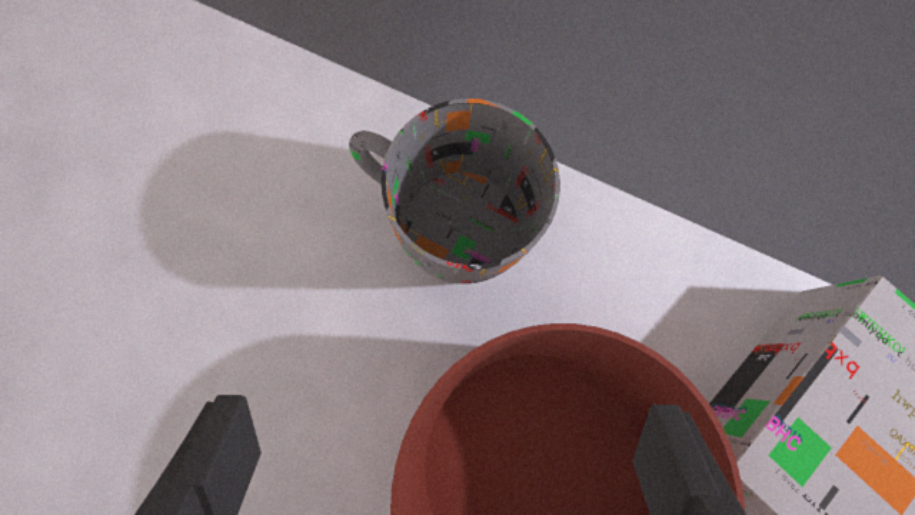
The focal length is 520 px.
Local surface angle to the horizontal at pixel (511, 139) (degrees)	89 degrees
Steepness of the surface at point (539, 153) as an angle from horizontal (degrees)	89 degrees
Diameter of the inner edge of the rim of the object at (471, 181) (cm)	8.3 centimeters
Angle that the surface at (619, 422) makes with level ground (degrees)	0 degrees
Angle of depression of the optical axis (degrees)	78 degrees
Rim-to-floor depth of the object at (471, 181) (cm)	8.3 centimeters
